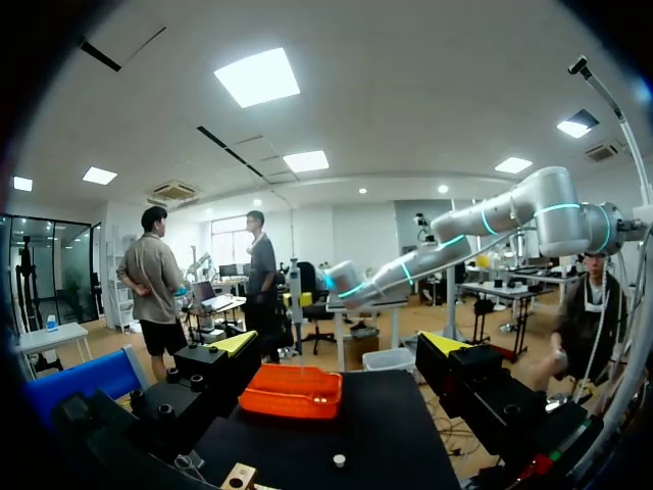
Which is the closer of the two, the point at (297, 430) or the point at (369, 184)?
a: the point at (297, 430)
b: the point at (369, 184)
a
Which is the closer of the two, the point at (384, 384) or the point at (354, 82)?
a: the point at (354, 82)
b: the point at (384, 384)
b
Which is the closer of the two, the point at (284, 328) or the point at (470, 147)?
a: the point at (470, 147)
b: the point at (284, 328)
b
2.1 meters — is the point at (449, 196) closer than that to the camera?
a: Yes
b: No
b
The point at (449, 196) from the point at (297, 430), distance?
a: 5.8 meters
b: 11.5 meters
a
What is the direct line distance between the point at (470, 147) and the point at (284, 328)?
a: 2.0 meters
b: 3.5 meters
b
